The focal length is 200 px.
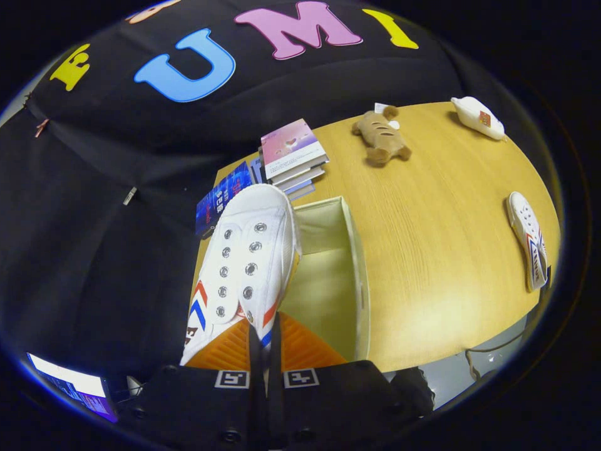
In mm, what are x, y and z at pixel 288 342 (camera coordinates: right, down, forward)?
(-4, 77, 100)

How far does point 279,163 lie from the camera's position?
487 millimetres

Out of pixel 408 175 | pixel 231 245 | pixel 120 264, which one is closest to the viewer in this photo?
pixel 231 245

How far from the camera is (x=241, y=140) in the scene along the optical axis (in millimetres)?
727

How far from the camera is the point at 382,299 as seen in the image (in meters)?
0.33

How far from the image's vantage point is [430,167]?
0.42 m

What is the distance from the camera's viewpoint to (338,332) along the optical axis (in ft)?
1.06

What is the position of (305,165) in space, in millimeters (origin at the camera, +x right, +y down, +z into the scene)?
(16, -161, 461)

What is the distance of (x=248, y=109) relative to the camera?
1.979 feet

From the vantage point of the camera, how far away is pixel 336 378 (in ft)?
0.20

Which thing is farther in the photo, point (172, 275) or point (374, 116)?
point (172, 275)

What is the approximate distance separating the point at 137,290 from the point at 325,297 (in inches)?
30.69

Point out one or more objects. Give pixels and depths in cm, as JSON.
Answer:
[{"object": "wooden tabletop", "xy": [424, 250], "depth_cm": 34.1}, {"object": "open box", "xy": [336, 269], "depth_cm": 39.3}]

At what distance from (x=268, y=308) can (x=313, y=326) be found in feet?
0.92

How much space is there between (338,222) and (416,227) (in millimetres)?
182

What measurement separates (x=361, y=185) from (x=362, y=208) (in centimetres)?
7.8

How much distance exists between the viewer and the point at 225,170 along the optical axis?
2.609 ft

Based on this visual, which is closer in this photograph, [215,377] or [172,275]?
[215,377]
